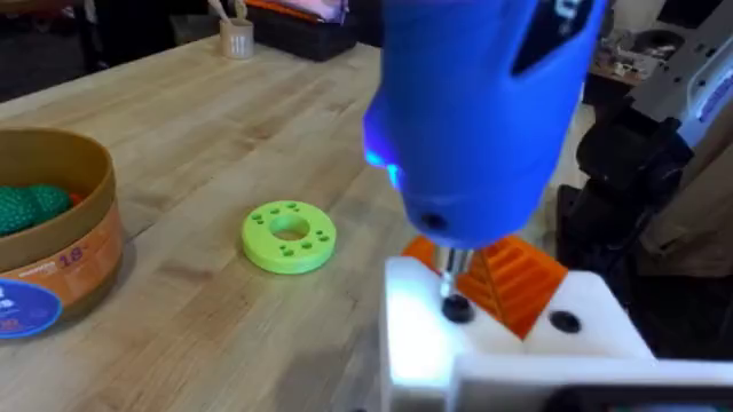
<question>Give an estimate of the distance between the point at [677, 331] and the point at [16, 184]. (in centimetres)</question>
<answer>About 170.1 centimetres.</answer>
<question>Give an estimate of the distance between the point at [162, 98] and the point at [704, 73]. (in centimetres)</question>
<answer>About 63.7 centimetres.</answer>
<question>Give an estimate of the distance between the point at [41, 39] and the point at [399, 121]. (in centimetres)</question>
<answer>About 342.9 centimetres.</answer>
<question>Please tell me whether the point at [399, 121] or the point at [592, 174] is farther from the camera.</question>
<answer>The point at [592, 174].</answer>
